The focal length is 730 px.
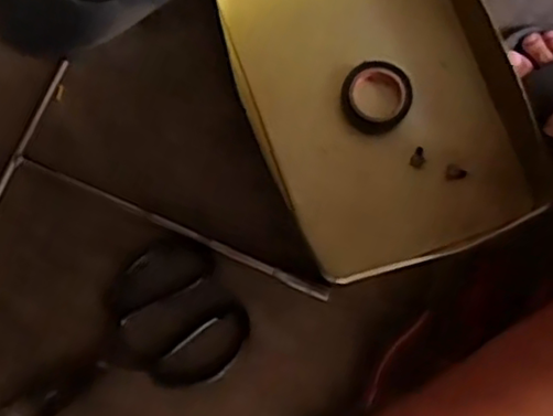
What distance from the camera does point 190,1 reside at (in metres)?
0.66

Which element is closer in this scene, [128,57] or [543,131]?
[543,131]

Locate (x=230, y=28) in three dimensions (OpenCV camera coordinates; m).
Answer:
(-0.042, -0.166, 0.672)

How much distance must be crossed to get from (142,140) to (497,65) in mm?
319

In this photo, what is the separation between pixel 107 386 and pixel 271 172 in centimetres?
23.1

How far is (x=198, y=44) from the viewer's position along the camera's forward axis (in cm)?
67.3

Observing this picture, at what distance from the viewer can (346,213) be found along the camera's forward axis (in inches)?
26.17

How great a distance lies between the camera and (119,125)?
0.67m

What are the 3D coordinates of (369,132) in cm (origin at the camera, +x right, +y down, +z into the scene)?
(8.5, -6.8, 66.3)

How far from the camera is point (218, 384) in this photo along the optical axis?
2.052 ft

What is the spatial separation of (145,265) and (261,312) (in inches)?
4.28

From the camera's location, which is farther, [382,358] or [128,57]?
[128,57]

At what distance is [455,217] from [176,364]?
27.3 centimetres

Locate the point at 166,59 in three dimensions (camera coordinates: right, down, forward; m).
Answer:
(-0.101, -0.138, 0.675)

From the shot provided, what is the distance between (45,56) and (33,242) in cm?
16.8

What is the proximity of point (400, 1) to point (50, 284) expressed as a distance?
0.40 meters

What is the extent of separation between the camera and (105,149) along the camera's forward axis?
2.185 feet

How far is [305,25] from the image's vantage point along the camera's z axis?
2.211ft

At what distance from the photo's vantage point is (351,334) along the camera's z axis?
0.62 m

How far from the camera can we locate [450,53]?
26.01 inches
